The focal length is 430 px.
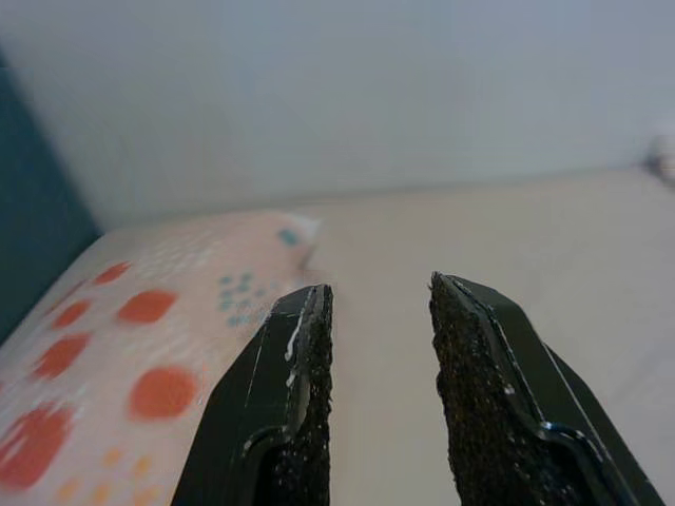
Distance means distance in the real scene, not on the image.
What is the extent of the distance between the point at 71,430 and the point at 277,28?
741mm

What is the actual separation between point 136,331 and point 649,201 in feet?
3.019

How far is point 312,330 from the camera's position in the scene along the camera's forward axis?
0.081m

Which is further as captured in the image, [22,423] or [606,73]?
[606,73]

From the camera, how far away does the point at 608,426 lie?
0.060 meters

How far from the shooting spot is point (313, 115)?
2.941 ft

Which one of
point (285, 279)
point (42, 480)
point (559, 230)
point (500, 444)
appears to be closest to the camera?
point (500, 444)

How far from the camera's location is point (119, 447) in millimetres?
365

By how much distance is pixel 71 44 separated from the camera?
0.841 meters

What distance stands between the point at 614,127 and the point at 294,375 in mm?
1062

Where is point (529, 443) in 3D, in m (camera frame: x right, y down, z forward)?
(0.027, 0.027, 0.060)

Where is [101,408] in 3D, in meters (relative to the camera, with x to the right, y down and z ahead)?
(-0.214, 0.140, 0.389)

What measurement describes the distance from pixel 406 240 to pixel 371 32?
1.327 ft

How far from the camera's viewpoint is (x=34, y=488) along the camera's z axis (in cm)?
34.0

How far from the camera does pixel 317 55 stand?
2.752 ft

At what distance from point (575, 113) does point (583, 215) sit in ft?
0.752

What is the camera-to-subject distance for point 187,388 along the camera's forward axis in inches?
16.46

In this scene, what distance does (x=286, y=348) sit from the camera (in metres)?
0.074

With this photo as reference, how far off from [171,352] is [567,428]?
1.441 ft

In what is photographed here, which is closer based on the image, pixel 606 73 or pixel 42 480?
pixel 42 480

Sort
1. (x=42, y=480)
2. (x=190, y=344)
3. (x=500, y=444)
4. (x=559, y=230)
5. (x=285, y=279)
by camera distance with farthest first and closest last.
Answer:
(x=559, y=230) > (x=285, y=279) > (x=190, y=344) > (x=42, y=480) > (x=500, y=444)

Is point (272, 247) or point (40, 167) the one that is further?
point (40, 167)

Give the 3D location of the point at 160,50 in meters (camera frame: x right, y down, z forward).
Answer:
(-0.347, -0.399, 0.838)
